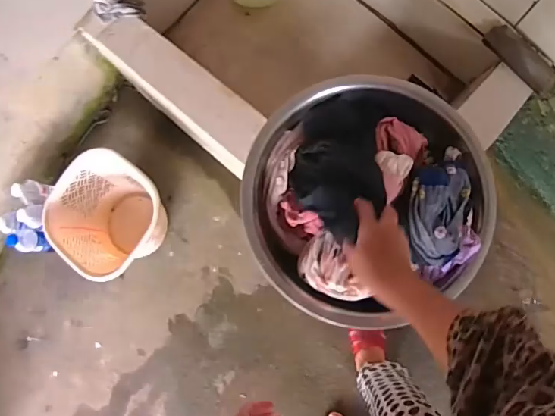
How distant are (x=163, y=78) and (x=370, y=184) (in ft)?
1.801

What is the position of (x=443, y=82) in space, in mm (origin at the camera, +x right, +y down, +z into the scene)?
(427, -332, 1134)

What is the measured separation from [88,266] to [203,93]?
1.586 ft

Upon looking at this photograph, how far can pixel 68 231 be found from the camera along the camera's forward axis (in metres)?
1.090

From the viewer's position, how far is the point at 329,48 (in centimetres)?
114.8

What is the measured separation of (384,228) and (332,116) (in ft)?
0.867

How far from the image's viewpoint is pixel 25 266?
132.3 cm

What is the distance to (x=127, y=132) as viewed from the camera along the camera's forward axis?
53.14 inches

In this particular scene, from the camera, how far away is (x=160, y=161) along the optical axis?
131.8 centimetres

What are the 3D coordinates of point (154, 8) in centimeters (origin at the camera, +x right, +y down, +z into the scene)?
(-31.0, -49.1, 105.5)

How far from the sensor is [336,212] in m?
0.630

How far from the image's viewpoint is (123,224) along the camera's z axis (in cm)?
128.9

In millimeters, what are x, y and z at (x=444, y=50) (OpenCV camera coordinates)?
(406, -394, 1054)

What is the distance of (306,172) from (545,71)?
59.5 cm

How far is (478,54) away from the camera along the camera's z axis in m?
1.014

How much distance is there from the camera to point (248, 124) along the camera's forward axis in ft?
3.116
